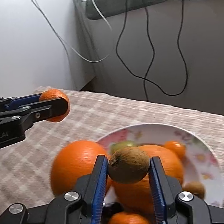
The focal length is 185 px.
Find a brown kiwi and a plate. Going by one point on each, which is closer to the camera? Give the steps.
Brown kiwi: pixel (128, 168), depth ≈ 10.8 cm
Plate: pixel (209, 161), depth ≈ 18.8 cm
Depths: 10.8 < 18.8
Closer: brown kiwi
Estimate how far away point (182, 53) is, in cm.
51.4
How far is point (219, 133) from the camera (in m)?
0.25
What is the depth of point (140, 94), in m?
0.68
